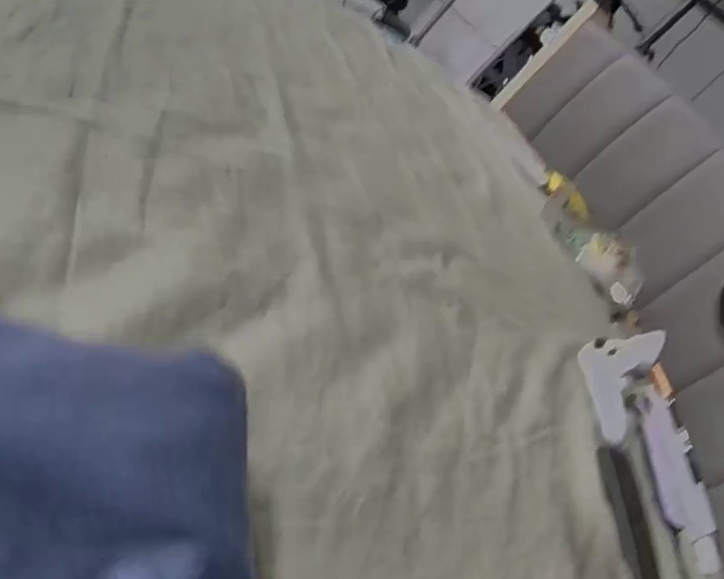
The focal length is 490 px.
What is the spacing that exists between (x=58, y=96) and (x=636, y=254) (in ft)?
2.97

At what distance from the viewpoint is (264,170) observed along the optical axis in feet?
0.98

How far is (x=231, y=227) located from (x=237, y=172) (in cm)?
5.2

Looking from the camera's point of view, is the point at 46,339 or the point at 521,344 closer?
the point at 46,339

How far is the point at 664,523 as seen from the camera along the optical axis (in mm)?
442

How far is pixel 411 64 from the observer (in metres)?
0.87

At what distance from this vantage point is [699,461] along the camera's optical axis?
0.65m

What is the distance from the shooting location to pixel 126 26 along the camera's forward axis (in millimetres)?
323

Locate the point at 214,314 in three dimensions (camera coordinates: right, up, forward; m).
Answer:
(-0.062, -0.010, 0.201)

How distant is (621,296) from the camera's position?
68.4 cm

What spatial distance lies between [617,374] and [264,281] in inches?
15.22

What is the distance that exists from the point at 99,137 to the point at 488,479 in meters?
0.28

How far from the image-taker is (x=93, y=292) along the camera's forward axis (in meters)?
0.17

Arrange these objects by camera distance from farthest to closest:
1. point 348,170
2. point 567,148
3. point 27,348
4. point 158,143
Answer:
point 567,148
point 348,170
point 158,143
point 27,348

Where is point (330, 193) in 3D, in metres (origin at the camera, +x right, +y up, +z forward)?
(-0.020, 0.066, 0.336)

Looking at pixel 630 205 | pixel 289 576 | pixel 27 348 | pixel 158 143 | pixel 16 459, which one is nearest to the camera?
pixel 16 459

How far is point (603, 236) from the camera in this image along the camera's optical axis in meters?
0.78

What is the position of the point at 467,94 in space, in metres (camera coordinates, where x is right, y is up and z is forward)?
(0.236, 0.425, 1.029)

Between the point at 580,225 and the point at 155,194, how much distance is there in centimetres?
84.1

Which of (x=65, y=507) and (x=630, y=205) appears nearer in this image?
(x=65, y=507)

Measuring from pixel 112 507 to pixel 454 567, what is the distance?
0.16 meters

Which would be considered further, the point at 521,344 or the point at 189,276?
the point at 521,344

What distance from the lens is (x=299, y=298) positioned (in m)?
0.24
